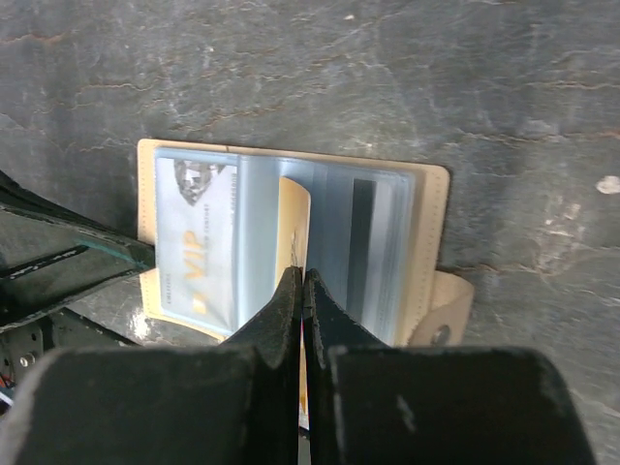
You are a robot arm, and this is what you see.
Roughly how far is the point at (49, 340) from the point at (298, 66) in the actual scene, in centimetres?
27.5 cm
I'm trying to figure out if the point at (222, 103) or the point at (535, 100) is closer to the camera. Which?
The point at (535, 100)
Distance of the point at (88, 131) from the lens, in centimetres?
23.1 cm
Estimate how far the point at (384, 217) lies from the point at (88, 131) in the physical scene. Give it in centimetres.
19.0 cm
How far away from the viewer does the point at (49, 340) sit, in centimetres?
28.6 cm
